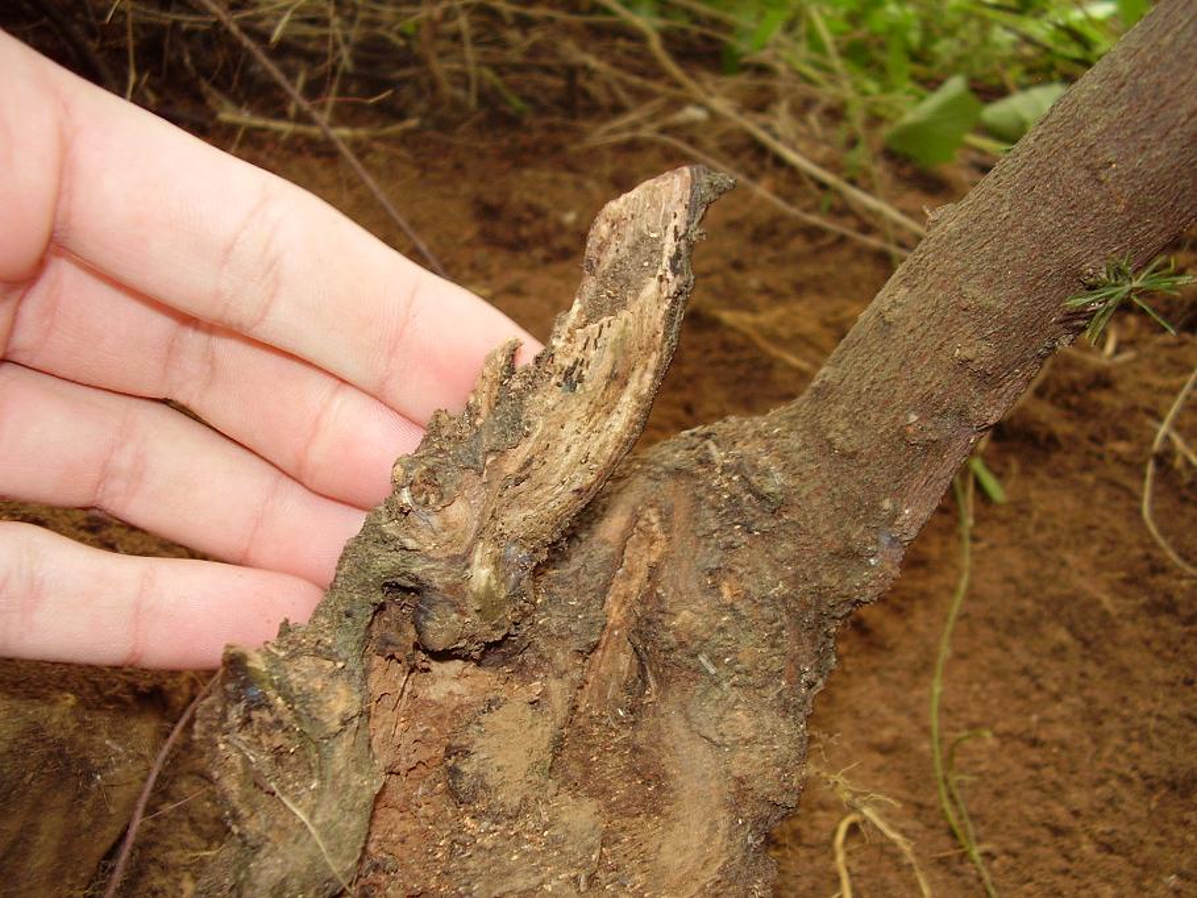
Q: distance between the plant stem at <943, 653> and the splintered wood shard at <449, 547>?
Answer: 11.2 cm
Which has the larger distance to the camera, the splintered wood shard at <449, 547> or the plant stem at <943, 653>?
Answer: The plant stem
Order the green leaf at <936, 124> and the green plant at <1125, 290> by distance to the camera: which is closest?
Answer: The green plant
